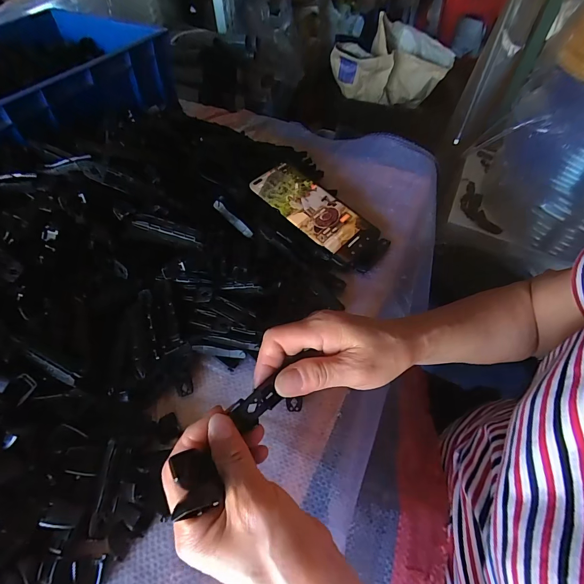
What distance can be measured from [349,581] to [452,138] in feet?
3.772

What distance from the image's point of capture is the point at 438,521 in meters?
0.310

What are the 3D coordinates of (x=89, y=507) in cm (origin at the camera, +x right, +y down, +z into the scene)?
(-14.4, 15.3, 24.3)

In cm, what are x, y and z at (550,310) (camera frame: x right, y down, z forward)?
(23.4, 1.7, 30.9)

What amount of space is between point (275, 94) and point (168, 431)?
1198mm

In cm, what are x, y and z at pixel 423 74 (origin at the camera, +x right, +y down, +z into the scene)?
(39.6, -65.4, 103.1)

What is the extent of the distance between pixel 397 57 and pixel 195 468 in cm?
119.8

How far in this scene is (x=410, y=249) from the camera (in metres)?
0.439

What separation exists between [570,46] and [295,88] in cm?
87.9

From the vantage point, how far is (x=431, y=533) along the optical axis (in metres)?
0.303

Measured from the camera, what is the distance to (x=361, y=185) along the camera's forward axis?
0.493 m

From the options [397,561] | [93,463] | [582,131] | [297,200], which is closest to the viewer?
[93,463]

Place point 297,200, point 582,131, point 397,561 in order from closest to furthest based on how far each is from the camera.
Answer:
point 397,561
point 297,200
point 582,131

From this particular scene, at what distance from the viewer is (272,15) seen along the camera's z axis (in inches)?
42.65

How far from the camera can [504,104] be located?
2.884 ft

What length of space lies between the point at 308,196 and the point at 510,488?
34.5cm

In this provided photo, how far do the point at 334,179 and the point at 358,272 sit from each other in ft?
0.569

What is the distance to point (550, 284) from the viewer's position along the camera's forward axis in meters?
0.313

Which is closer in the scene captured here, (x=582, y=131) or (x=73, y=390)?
(x=73, y=390)

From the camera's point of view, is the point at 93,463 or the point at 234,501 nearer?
the point at 234,501

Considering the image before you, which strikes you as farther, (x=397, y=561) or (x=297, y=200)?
(x=297, y=200)

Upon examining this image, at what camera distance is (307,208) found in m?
0.421

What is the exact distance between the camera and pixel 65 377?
0.842 ft
